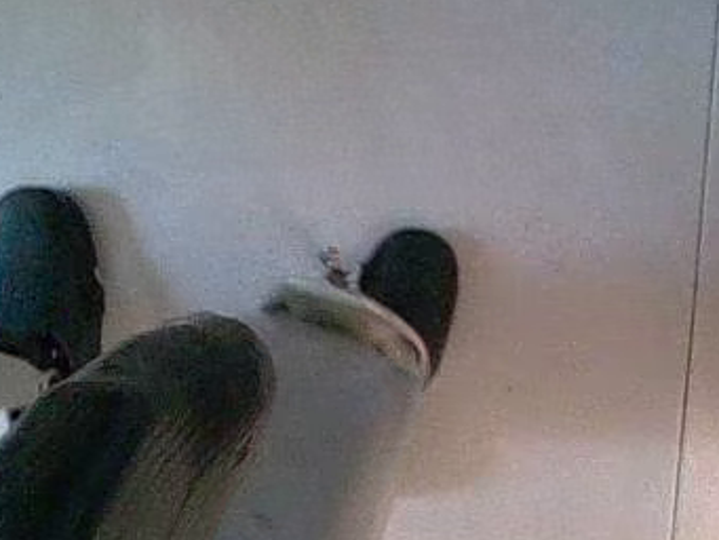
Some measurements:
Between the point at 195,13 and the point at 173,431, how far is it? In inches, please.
23.8 inches

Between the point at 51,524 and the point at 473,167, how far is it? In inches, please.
22.4 inches

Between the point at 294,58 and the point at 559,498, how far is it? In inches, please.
14.8 inches

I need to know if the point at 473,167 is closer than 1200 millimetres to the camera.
Yes

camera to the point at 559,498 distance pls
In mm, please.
622 millimetres

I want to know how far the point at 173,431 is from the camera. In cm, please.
8.0 centimetres

